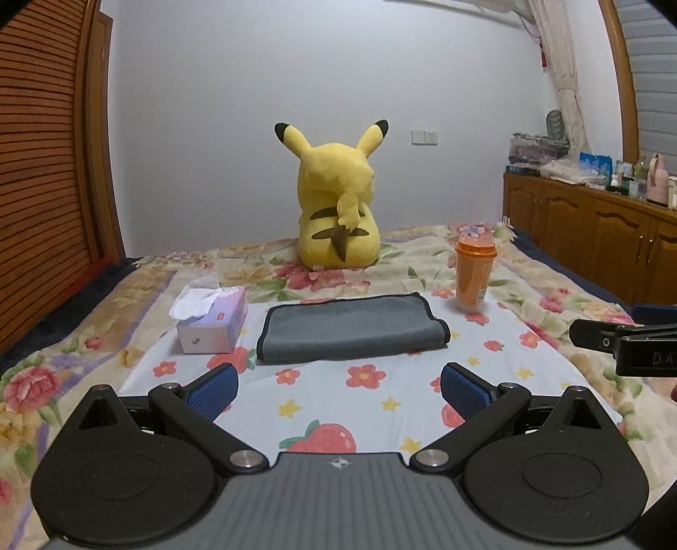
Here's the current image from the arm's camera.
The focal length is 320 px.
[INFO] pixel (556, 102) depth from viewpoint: 1476mm
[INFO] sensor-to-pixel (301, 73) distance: 1477mm
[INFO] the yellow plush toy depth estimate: 822mm
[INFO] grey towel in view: Yes
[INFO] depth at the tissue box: 468mm
